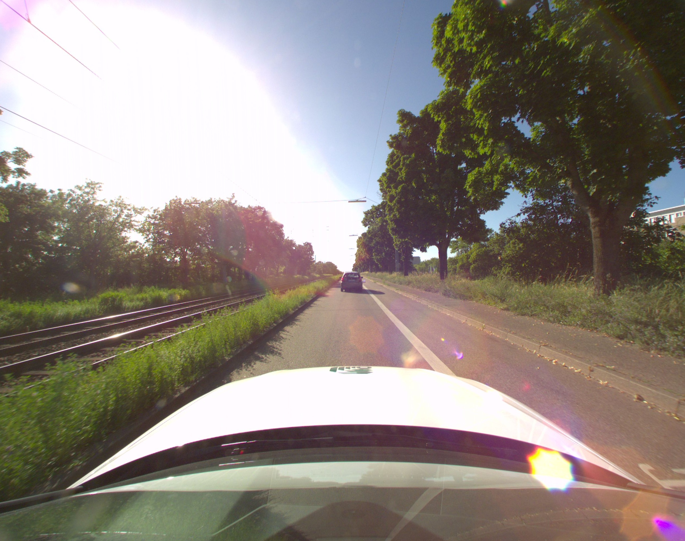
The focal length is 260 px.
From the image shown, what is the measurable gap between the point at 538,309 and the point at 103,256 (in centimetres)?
3408

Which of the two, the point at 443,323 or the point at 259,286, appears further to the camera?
the point at 259,286

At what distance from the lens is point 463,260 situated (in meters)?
59.7

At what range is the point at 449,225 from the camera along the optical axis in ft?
56.1

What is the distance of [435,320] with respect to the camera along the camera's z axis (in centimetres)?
789

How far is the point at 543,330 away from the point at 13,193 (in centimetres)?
3362

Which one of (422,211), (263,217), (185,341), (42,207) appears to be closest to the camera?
(185,341)

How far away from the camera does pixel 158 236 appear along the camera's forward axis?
106 ft

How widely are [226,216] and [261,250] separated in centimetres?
904

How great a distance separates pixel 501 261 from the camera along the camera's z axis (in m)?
17.3

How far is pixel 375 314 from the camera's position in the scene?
893cm

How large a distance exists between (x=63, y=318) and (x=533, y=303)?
50.6 ft

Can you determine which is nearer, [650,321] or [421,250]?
[650,321]

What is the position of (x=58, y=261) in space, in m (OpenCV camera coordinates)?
(-24.01, -0.61, 21.30)

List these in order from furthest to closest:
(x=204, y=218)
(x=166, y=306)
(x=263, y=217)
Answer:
(x=263, y=217), (x=204, y=218), (x=166, y=306)

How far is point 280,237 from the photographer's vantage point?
51868 mm

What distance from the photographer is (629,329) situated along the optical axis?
468 centimetres

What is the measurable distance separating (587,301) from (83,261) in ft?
131

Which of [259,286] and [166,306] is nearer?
[166,306]

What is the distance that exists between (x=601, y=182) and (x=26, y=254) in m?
38.6

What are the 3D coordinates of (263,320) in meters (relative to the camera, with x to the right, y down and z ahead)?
(-1.97, 1.20, 6.02)

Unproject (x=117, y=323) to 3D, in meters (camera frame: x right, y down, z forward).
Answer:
(-8.04, 1.89, 8.97)

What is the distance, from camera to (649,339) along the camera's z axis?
4.37 m
